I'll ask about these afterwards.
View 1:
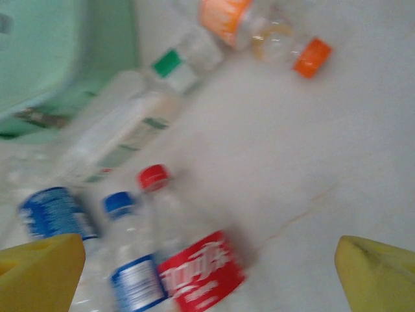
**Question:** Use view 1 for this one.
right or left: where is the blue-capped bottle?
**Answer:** left

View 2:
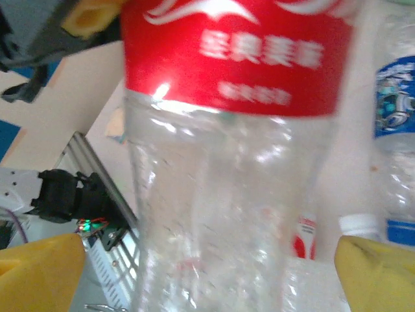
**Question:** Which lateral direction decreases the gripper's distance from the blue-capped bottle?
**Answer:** right

